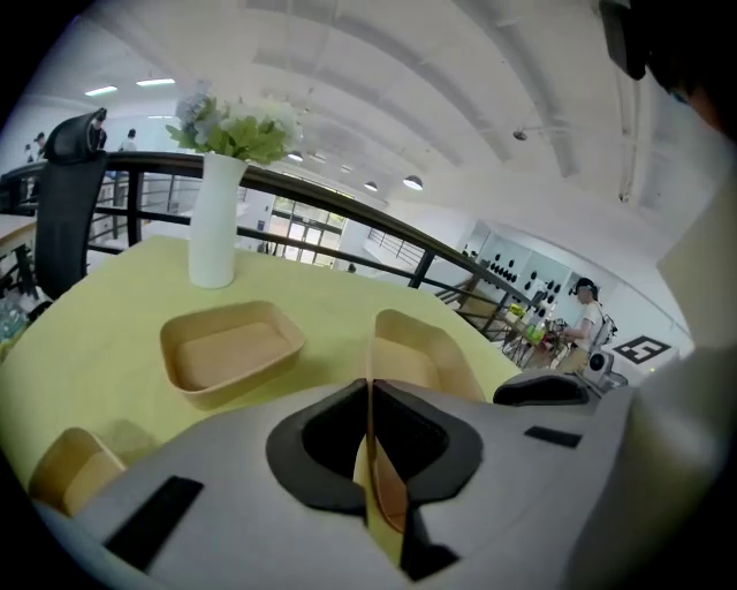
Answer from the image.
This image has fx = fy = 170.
**Estimate depth: pixel (339, 314). Measure in metres.**
Approximately 0.39 meters

**what is distance between pixel (523, 211) and pixel (446, 186)
Measure in metres.**
Approximately 2.33 meters

**What's the camera depth reading for pixel (514, 255)? Measure in metres.**
Approximately 4.46 meters

